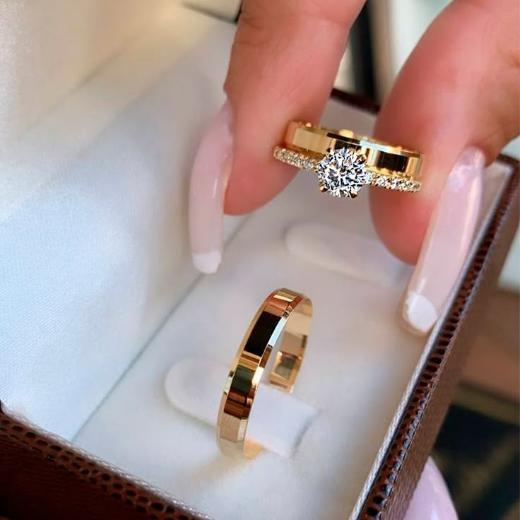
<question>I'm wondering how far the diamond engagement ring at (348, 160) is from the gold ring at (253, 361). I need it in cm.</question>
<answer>2.9 cm</answer>
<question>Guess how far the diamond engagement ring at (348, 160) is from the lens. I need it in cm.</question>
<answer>14.6 cm</answer>
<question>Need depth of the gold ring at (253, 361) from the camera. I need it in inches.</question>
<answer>5.3 in</answer>
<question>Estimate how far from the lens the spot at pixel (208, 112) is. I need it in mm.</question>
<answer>169 mm</answer>
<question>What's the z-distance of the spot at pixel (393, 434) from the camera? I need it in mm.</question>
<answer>135 mm</answer>
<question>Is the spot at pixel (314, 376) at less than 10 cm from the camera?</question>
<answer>No</answer>
